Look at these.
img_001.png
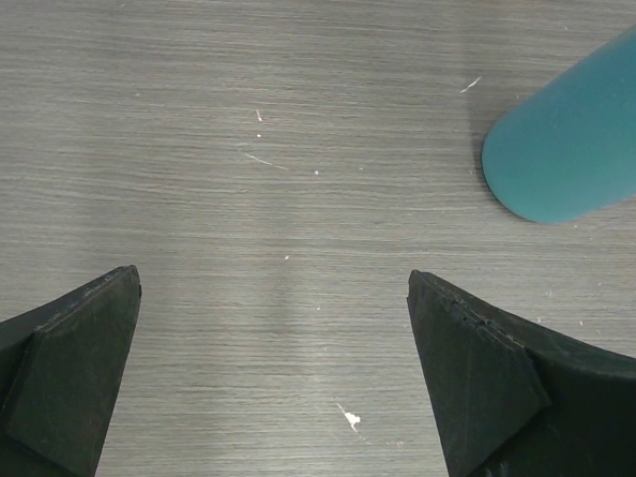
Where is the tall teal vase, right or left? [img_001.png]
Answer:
right
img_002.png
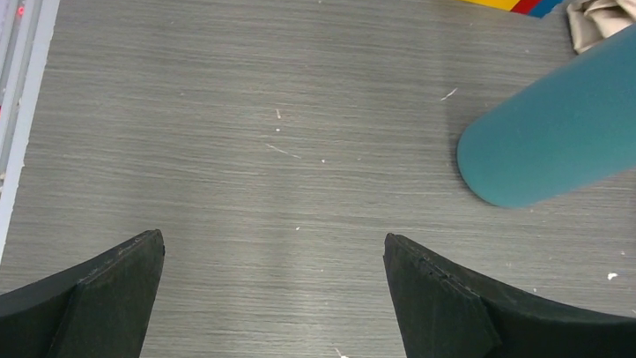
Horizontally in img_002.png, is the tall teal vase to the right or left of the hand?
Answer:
right
